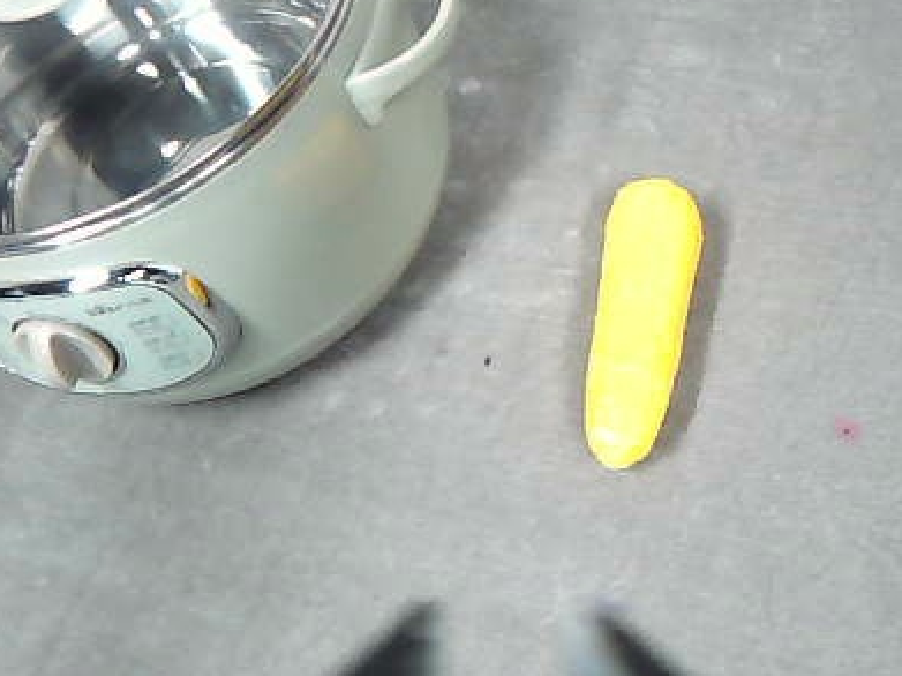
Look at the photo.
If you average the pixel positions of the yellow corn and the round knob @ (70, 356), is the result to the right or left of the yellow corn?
left
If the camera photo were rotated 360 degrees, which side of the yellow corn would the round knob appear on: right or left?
left
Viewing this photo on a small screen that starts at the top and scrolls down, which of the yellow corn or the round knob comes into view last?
the round knob
